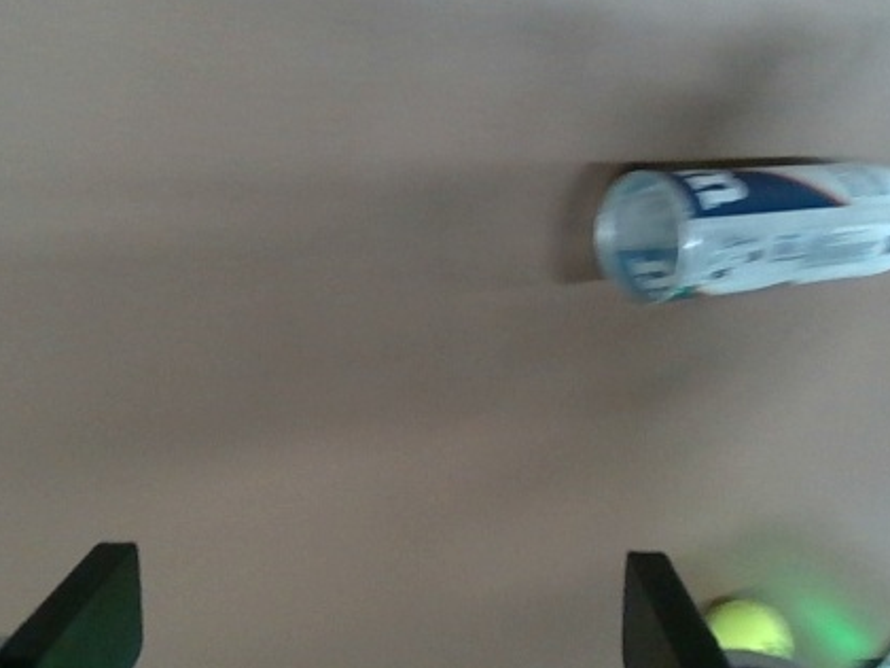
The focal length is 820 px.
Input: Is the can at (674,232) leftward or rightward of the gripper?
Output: Right, I think.
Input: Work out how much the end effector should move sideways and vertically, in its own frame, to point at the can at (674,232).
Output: The gripper should go 14.3 cm to the right and 6.6 cm up.
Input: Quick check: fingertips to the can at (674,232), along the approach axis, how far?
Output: The can at (674,232): 29.8 cm.
